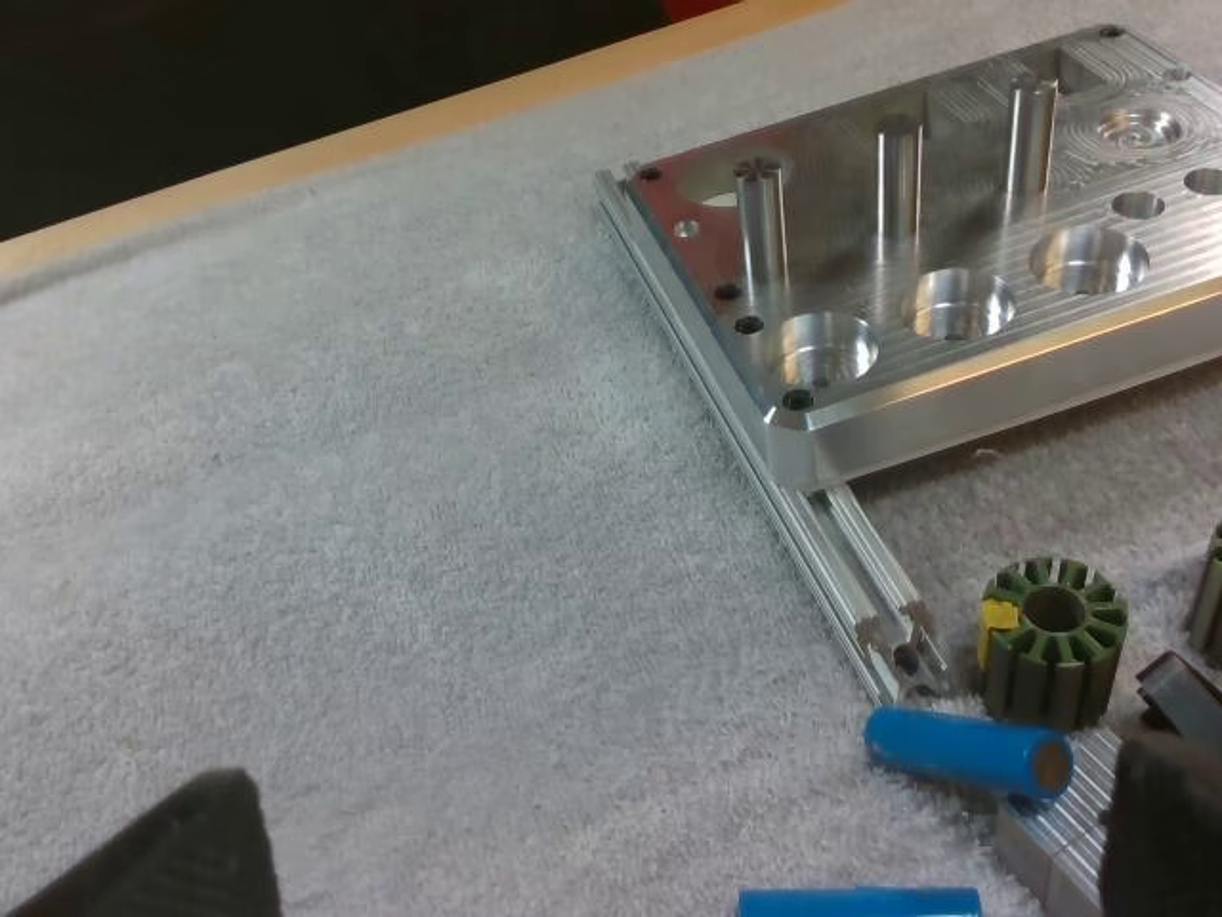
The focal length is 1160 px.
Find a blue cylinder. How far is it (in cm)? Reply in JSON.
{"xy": [1007, 759], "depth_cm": 29.7}
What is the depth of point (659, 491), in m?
0.433
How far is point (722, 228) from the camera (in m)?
0.450
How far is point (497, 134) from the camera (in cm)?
63.4
